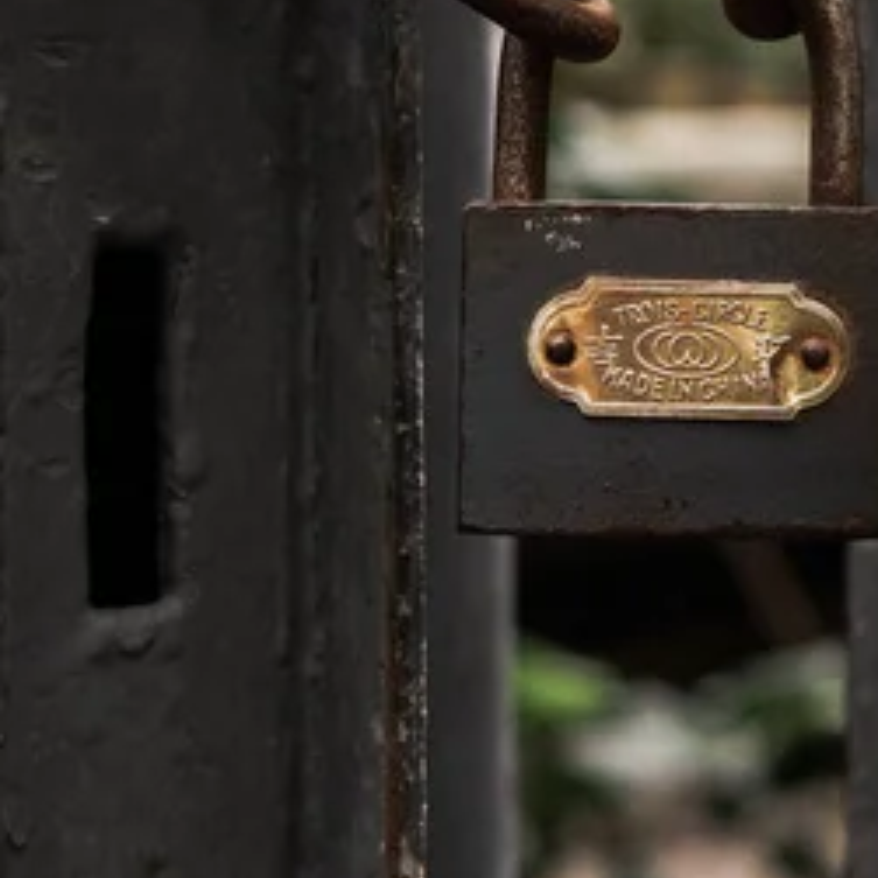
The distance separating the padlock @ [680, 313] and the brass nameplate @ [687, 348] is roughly 0.5cm.
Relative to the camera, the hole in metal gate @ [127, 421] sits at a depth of 55.6cm.
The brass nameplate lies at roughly 53.2cm from the camera.
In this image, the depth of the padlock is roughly 53.2cm.
